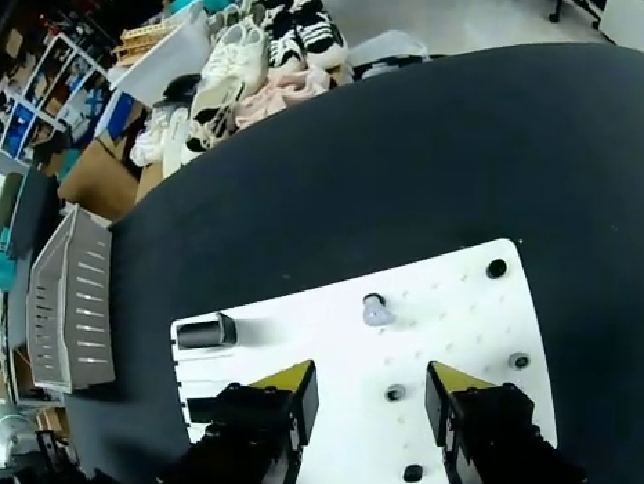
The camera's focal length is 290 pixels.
### How long would a straight line from the small pale lavender earbud at pixel [376, 310] to the white pegged board at pixel [463, 324] be?
0.060 m

### Is the surface at [357, 382] at a shallower depth than the surface at [286, 286]?
yep

### Depth-wise, the surface at [452, 61] or the white pegged board at pixel [463, 324]: which comes first?
the white pegged board at pixel [463, 324]

### Which one is less deep in the scene, the surface at [176, 224] or the small pale lavender earbud at pixel [376, 310]?
the small pale lavender earbud at pixel [376, 310]

### Okay, the surface at [542, 199] versus the surface at [184, 93]: which one's closer to the camera?
the surface at [542, 199]

### In the actual world, the surface at [286, 286] is how far from the surface at [452, 61]?
0.265 m

### how far apart the surface at [357, 382] and the surface at [542, 199]
0.185 m

